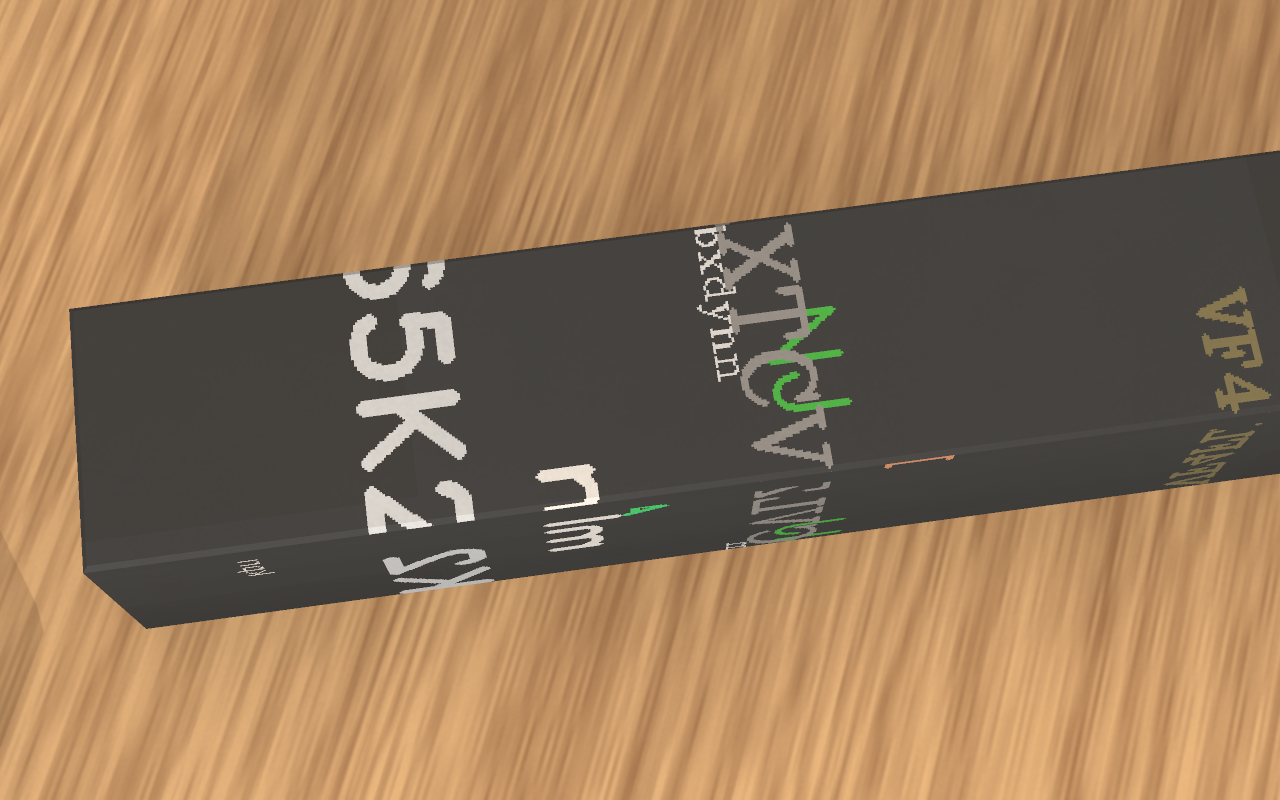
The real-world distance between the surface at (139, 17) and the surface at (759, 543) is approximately 15.0 cm.
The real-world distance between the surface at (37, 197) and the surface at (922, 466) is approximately 16.6 cm.
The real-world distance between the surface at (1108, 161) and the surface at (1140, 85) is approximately 1.7 cm.
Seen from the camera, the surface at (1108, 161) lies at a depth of 36.2 cm.
